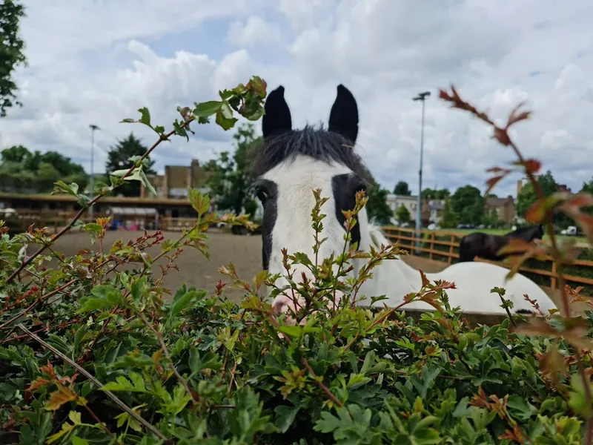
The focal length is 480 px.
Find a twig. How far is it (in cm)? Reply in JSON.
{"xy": [90, 204], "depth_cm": 67.8}
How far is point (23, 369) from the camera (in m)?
0.66
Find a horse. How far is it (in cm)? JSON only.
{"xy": [340, 186], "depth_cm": 135.7}
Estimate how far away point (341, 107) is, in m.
1.76
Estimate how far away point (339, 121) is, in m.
1.77
